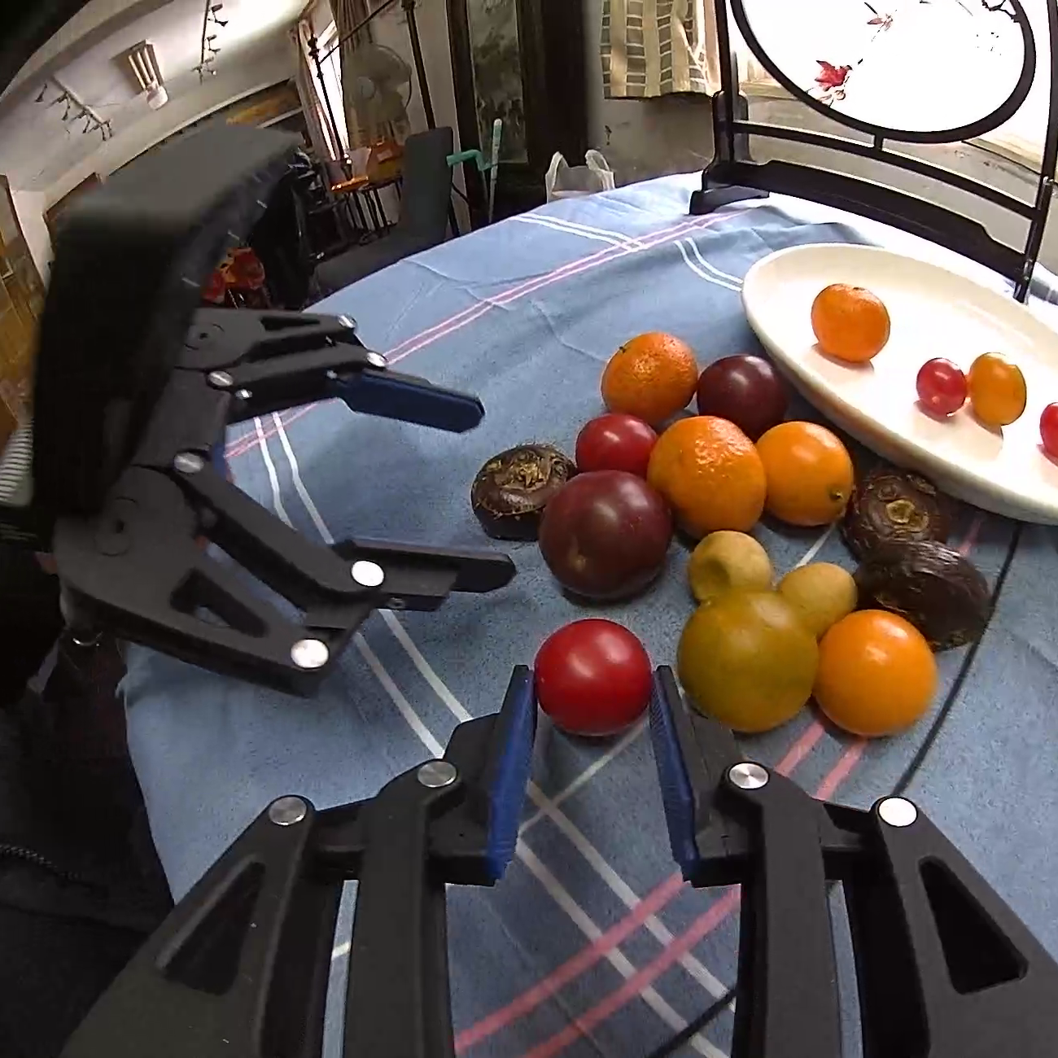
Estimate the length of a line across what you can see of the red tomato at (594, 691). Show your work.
Real span ≈ 2.9 cm
Edge pixels: (588, 619), (599, 735)
Span in pixels = √((599 - 588)² + (735 - 619)²) = 117 px
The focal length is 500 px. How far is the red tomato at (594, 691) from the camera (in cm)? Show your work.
Depth = focal length × real span / span in pixels = 500 × 2.9 / 117 = 12.4 cm
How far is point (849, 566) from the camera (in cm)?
16.5
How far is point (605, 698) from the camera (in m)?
0.11
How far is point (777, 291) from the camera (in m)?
0.26
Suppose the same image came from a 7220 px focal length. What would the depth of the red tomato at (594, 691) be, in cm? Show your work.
Depth = focal length × real span / span in pixels = 7220 × 2.9 / 117 = 179.0 cm
